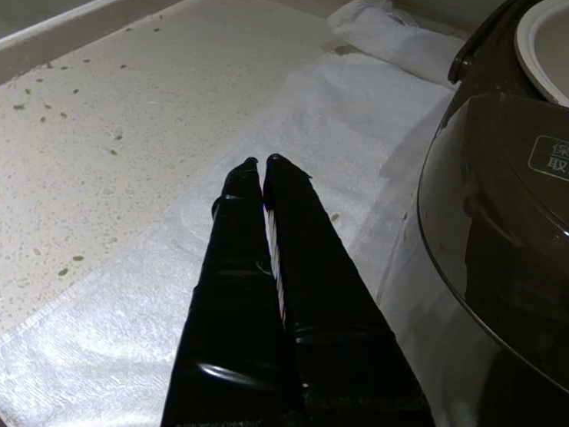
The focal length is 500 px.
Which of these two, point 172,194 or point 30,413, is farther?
point 172,194

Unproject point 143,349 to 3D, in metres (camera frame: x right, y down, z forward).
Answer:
(-0.095, 0.090, 0.322)

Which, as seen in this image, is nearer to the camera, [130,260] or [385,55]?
[130,260]

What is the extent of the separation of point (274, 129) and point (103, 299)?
0.242m

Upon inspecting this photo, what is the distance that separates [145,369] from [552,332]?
9.36 inches

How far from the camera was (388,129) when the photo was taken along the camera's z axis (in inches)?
19.73

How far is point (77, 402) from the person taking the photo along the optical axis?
0.293m

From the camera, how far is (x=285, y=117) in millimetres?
511

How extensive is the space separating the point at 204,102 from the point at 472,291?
41.2 cm

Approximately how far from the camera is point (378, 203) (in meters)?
0.432

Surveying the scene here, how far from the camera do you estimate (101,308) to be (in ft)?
1.118

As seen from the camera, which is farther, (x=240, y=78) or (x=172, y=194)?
(x=240, y=78)

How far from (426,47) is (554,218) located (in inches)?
17.33

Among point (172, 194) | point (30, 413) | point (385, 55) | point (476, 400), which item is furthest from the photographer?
point (385, 55)

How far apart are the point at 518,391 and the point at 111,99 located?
47.9cm

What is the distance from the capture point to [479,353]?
0.185 m

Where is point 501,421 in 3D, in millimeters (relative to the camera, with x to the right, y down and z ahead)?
(78, 76, 193)

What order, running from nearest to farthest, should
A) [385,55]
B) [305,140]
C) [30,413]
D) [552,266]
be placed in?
[552,266] < [30,413] < [305,140] < [385,55]

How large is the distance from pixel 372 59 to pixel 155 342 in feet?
1.337

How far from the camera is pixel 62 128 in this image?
0.488 m

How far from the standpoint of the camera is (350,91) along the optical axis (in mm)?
539

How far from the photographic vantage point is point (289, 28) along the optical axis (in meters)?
0.659

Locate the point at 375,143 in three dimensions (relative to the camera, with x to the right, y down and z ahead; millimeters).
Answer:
(85, -68, 487)
